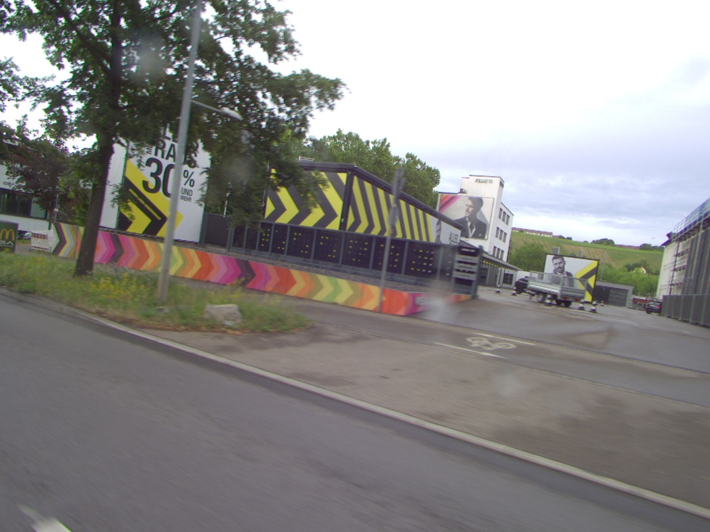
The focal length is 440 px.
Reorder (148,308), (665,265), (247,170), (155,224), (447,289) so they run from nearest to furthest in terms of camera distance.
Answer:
1. (148,308)
2. (247,170)
3. (447,289)
4. (155,224)
5. (665,265)

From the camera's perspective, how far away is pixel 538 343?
33.9 ft

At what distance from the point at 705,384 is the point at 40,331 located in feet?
37.6

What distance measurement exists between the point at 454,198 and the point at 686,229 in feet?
111

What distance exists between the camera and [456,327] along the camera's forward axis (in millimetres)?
11488

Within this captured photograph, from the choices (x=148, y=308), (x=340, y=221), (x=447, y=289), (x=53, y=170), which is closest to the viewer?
(x=148, y=308)

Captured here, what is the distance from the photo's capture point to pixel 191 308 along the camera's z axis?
873 cm

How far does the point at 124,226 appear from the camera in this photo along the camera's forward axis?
21.6 metres

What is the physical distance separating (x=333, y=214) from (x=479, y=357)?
19.1 metres

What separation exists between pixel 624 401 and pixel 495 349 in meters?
3.11

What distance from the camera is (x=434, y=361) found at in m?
7.38

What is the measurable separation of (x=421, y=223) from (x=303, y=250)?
16497mm

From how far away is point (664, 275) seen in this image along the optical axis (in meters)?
73.1

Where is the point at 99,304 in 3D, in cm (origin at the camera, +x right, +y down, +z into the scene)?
(-531, 77, 922)

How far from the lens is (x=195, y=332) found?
8157mm

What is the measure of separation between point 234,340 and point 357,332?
2631mm

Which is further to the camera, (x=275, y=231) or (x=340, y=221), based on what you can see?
(x=340, y=221)

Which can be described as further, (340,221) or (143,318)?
(340,221)

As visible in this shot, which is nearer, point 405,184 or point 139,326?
point 139,326

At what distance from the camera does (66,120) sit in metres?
11.0

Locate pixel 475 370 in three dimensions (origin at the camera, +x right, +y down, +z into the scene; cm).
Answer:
(197, 164, 702)

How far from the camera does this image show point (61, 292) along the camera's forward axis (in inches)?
389

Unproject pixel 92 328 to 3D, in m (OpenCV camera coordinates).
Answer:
(-4.71, 1.09, 7.96)
